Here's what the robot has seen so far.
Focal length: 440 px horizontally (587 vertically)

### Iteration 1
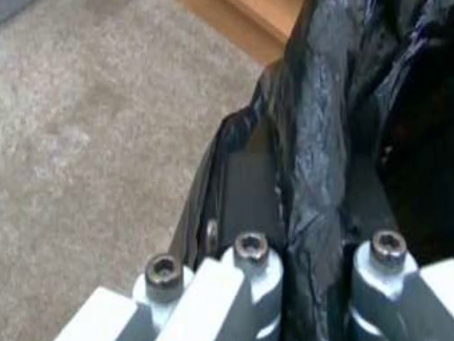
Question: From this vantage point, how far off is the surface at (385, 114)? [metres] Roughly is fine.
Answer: 0.14

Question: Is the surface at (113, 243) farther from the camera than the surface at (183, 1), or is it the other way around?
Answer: surface at (183, 1)

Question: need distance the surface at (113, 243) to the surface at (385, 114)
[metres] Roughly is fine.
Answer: 0.38


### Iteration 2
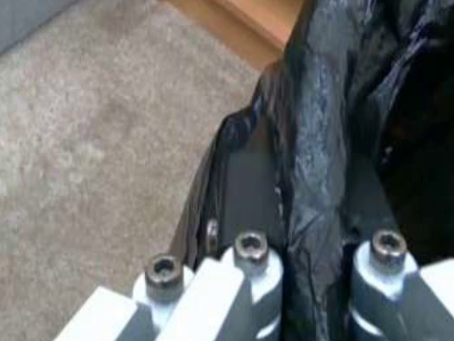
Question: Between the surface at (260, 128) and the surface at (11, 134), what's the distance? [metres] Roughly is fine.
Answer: 0.46

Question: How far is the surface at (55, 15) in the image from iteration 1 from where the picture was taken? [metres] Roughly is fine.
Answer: 0.62


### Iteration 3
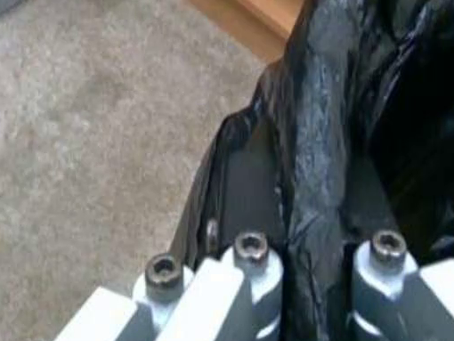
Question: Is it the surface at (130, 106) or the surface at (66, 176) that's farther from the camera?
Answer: surface at (130, 106)

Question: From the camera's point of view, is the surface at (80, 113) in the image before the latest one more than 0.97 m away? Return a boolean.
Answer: False

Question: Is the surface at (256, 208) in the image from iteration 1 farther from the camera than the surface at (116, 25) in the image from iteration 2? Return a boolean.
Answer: False


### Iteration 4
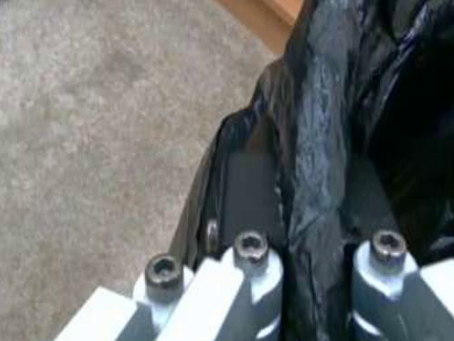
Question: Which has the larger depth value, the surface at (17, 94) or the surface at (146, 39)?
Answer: surface at (146, 39)

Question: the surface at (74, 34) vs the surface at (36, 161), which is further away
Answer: surface at (74, 34)

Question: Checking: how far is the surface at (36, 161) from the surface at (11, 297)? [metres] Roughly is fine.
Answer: 0.12

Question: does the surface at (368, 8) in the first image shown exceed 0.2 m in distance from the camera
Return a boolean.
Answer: False

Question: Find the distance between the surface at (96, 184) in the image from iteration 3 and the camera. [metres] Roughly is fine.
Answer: 0.50

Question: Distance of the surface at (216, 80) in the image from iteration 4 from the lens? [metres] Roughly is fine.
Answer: 0.63

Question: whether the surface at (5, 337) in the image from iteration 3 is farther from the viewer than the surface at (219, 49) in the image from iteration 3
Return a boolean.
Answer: False

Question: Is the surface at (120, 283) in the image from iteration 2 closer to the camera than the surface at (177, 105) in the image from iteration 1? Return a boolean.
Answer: True

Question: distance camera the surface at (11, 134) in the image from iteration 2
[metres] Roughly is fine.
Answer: 0.52

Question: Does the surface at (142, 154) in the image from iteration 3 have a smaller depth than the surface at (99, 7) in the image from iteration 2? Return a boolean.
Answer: True

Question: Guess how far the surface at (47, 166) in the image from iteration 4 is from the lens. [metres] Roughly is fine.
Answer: 0.47

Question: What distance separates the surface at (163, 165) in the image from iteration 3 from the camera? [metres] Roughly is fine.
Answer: 0.54

